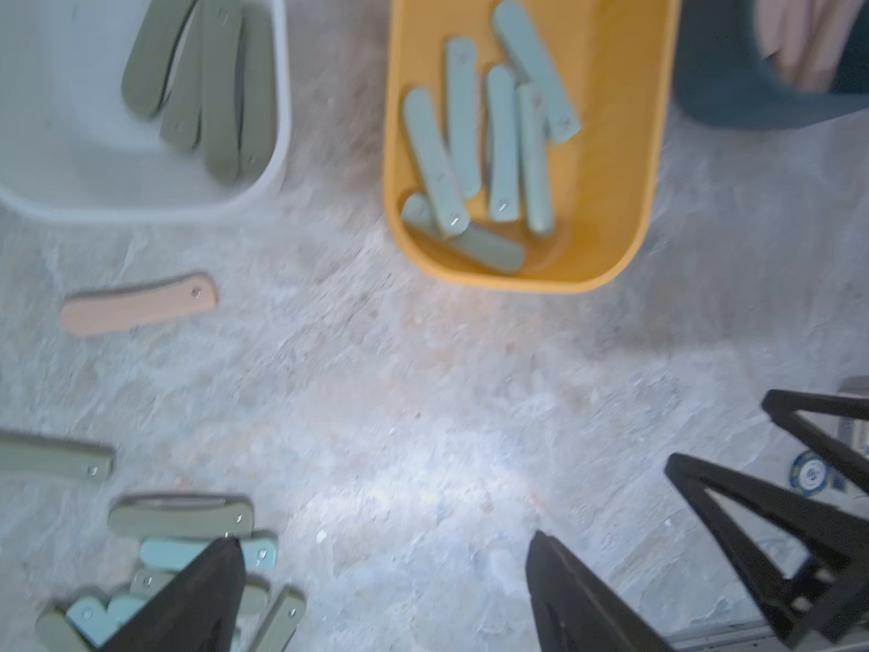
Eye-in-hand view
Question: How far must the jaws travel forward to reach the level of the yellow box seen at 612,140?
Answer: It's 211 millimeters.

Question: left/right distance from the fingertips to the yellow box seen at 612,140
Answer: That's 150 millimeters to the right.

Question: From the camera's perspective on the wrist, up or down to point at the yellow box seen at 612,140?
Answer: Direction: up.

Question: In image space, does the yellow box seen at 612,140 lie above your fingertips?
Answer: Yes.

